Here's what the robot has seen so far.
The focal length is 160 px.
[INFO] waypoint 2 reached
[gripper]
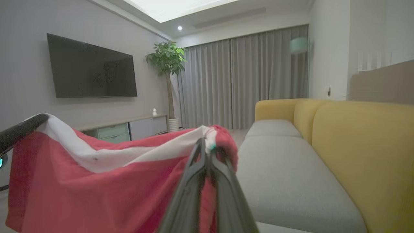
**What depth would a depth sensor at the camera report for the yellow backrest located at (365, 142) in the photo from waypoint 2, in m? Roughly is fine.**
approx. 0.6 m

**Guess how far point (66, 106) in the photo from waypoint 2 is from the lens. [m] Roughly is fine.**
approx. 1.9 m

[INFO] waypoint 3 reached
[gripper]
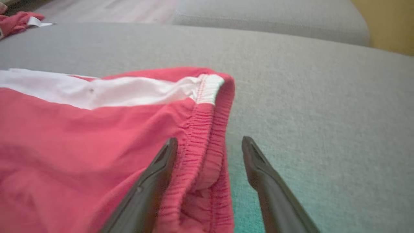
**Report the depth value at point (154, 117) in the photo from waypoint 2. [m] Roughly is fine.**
approx. 2.9 m

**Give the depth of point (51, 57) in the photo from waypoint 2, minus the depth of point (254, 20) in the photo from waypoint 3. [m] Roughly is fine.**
1.3 m

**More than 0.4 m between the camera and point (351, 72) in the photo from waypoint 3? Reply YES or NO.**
NO

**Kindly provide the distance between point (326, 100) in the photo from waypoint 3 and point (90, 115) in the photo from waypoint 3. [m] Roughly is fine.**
approx. 0.2 m

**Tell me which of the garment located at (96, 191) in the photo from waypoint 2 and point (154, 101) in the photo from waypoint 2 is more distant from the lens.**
point (154, 101) in the photo from waypoint 2

